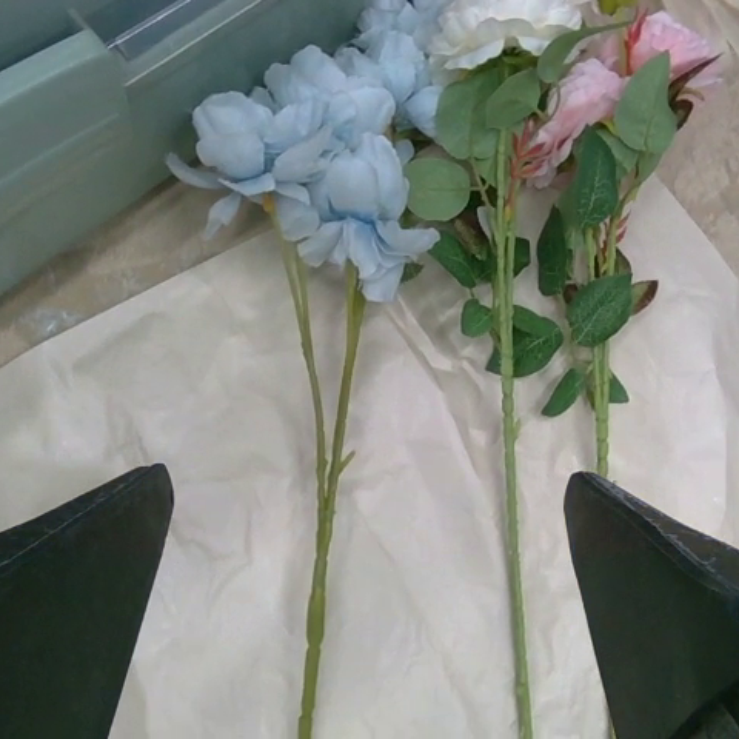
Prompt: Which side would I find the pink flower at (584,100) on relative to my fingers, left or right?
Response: right

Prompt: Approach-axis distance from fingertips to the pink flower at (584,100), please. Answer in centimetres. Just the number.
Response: 24.6

